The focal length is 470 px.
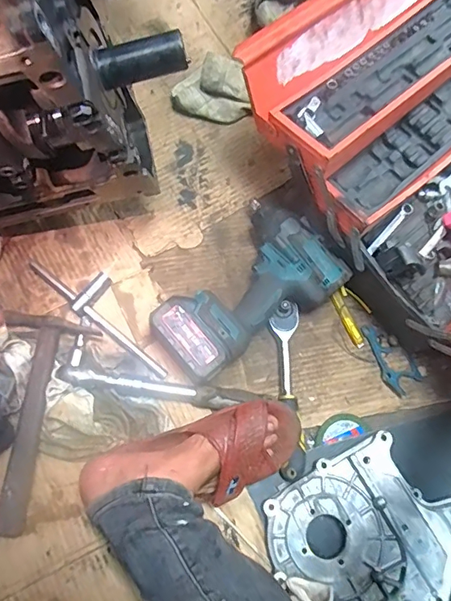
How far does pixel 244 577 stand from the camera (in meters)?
0.45

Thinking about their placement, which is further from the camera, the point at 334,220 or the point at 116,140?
the point at 334,220

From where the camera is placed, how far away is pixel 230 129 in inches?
29.98

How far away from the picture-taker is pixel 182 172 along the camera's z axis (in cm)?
73.2

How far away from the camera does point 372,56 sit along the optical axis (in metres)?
0.62

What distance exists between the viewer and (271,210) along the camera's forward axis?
671mm

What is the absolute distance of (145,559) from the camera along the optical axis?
0.46m

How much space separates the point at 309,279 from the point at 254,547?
0.35 meters

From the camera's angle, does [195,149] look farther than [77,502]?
Yes

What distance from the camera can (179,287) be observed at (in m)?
0.69

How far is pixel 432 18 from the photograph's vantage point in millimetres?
657

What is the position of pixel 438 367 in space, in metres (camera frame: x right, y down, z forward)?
(0.319, 0.101, 0.706)

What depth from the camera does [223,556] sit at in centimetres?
46.3

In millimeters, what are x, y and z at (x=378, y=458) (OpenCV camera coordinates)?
(199, 206, 614)

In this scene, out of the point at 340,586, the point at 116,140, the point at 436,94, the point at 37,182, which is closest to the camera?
the point at 116,140

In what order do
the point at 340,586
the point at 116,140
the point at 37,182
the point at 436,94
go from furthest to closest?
the point at 436,94 → the point at 340,586 → the point at 37,182 → the point at 116,140

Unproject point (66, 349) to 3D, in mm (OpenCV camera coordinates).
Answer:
(-215, 66, 639)

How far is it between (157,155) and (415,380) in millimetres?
516

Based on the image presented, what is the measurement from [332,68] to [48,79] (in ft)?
1.35

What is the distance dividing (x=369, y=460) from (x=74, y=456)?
381 mm

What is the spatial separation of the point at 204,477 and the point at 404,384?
0.33 m

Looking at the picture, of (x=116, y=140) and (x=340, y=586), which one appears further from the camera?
(x=340, y=586)

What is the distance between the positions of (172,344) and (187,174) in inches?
11.37
